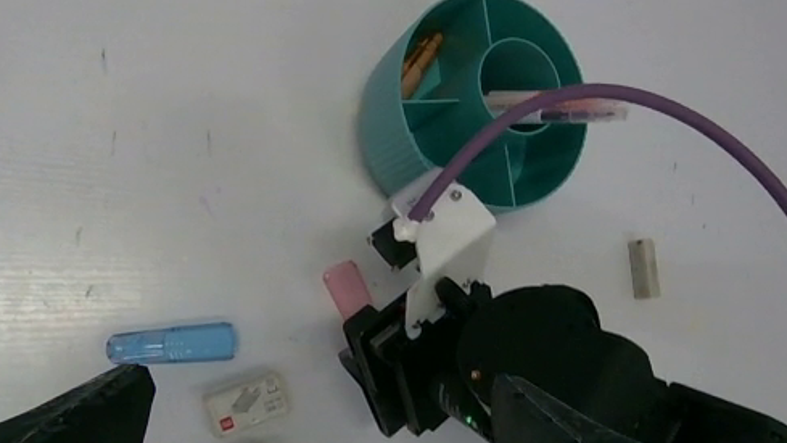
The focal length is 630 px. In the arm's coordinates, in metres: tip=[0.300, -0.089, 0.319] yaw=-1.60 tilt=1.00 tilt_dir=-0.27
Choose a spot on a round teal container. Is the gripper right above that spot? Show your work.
Round teal container: at (501, 47)
Going straight down, the gripper lands at: (177, 367)
Gap right in the picture ≈ 0.183 m
Gap up in the picture ≈ 0.207 m
Picture right, in the arm's axes = (cos(yaw), sin(yaw)) = (cos(-1.60), sin(-1.60)) = (-0.029, -1.000)
Picture up, in the arm's axes = (-sin(yaw), cos(yaw)) = (1.000, -0.029)
Move = gap right × picture right + gap up × picture up = 0.183 × (-0.029, -1.000) + 0.207 × (1.000, -0.029) = (0.202, -0.189) m
Goal = tip + move = (0.300, -0.089) + (0.202, -0.189) = (0.502, -0.278) m
Length of the move = √(0.202² + (-0.189)²) = 0.277 m
Lined up (within 0.02 m)? 0.277 ≥ 0.02, so no
